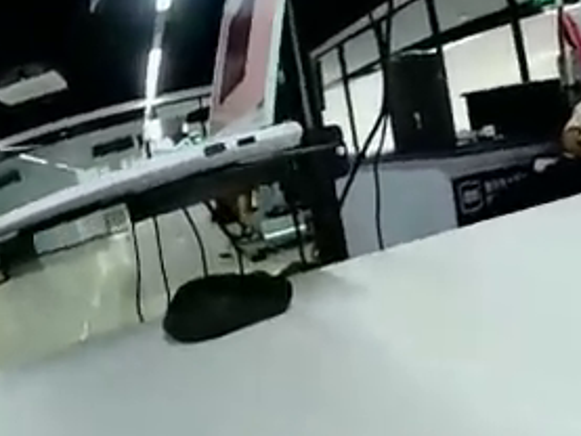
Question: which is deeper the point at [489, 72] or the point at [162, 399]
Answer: The point at [489, 72].

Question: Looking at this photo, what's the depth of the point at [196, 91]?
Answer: 595 cm.

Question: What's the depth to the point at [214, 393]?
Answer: 22 cm.

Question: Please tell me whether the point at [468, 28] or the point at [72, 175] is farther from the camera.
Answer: The point at [72, 175].

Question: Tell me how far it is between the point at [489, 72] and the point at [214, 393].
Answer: 412 cm.

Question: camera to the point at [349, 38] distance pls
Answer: 539 cm.

